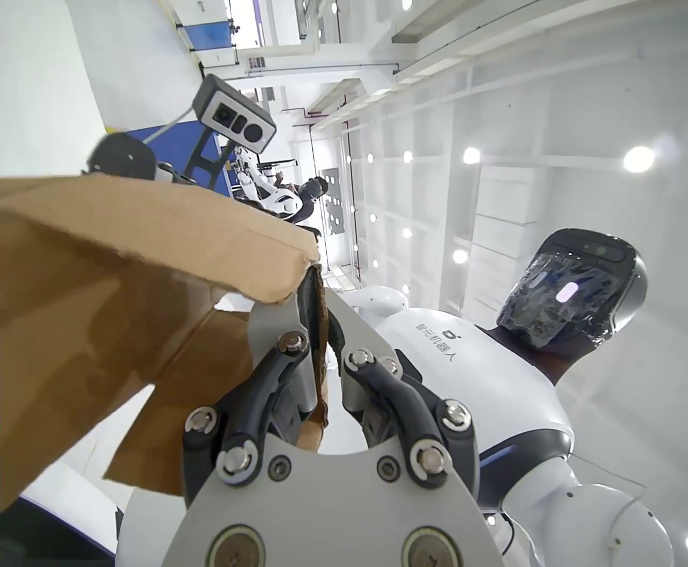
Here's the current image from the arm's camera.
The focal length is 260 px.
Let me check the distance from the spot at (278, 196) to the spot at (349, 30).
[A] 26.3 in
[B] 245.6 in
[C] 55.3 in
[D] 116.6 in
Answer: [B] 245.6 in
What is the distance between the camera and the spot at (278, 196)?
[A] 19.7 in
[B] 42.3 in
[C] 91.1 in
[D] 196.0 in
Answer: [C] 91.1 in
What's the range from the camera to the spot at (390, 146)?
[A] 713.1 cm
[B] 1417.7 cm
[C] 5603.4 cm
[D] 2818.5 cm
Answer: [A] 713.1 cm
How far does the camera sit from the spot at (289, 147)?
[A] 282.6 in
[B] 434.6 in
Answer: [A] 282.6 in
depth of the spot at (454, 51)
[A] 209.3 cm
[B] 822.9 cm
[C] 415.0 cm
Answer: [C] 415.0 cm
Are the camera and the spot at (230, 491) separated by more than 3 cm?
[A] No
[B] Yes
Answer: [B] Yes
